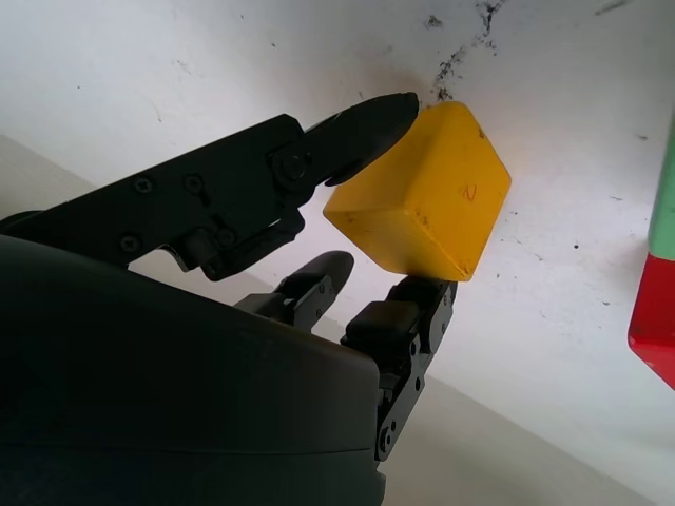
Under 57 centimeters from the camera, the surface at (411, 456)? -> No.
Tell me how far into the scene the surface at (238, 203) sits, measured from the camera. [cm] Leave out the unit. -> 8.6
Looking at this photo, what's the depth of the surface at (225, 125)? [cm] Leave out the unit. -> 25.5
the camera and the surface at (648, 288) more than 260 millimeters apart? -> No.
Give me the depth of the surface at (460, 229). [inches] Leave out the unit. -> 5.8
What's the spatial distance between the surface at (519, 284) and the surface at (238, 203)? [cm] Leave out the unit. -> 20.5
